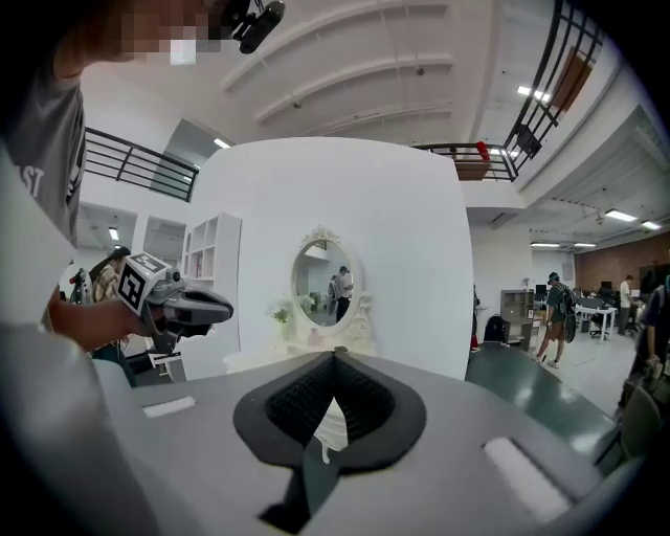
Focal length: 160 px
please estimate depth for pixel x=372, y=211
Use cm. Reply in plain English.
The range from the camera to pixel x=372, y=211 is 97.6 cm.
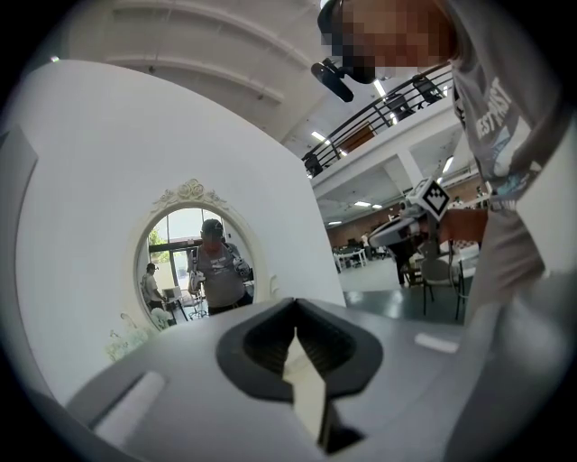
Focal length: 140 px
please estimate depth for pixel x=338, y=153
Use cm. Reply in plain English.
The range from the camera to pixel x=338, y=153 is 292.1 cm.
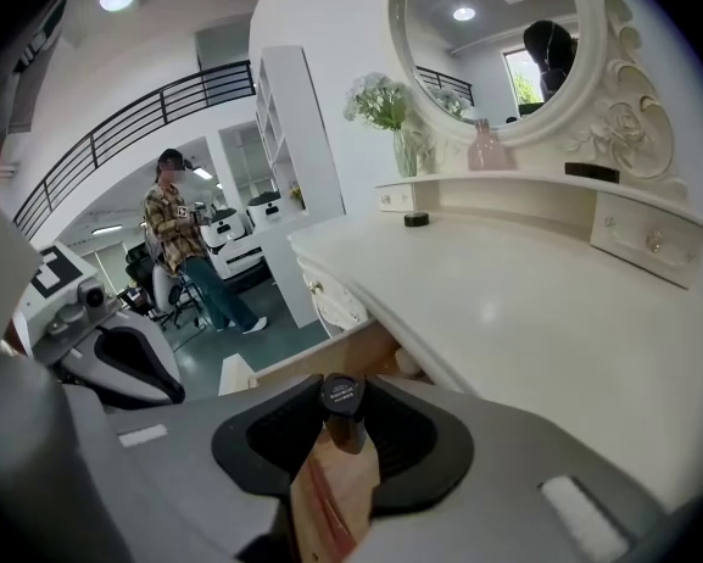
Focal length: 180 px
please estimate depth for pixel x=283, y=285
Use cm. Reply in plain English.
The range from the camera to pixel x=283, y=285 is 121.1 cm.
